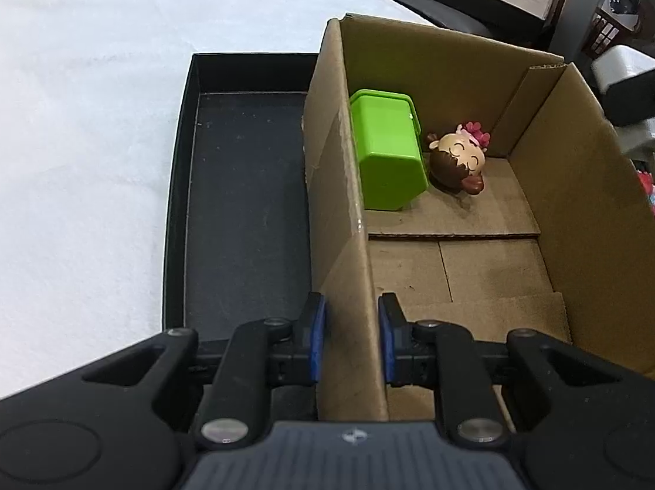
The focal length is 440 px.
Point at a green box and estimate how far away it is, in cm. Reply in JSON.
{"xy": [385, 124], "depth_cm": 23.7}
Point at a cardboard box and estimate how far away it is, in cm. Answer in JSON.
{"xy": [564, 251], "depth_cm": 25.2}
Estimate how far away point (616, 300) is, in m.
0.199
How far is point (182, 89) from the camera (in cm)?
31.2
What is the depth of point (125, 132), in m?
0.276
